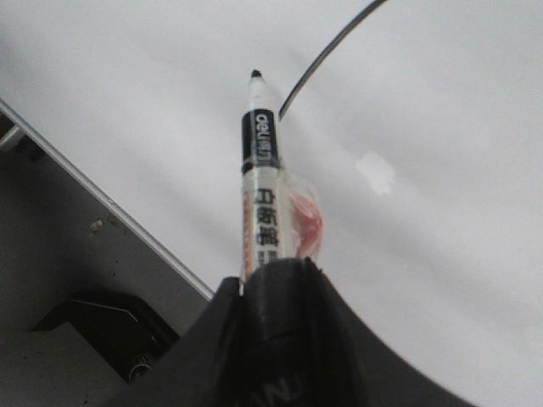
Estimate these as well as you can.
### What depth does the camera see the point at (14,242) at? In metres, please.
That's 1.101 m.

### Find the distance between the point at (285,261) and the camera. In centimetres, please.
Maybe 11.7 cm.

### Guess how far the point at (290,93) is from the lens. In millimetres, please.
Estimated at 211 mm.

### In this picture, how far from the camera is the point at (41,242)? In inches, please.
Estimated at 43.4 in.

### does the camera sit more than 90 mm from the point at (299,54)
yes

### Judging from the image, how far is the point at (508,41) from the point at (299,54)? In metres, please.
approx 0.087 m

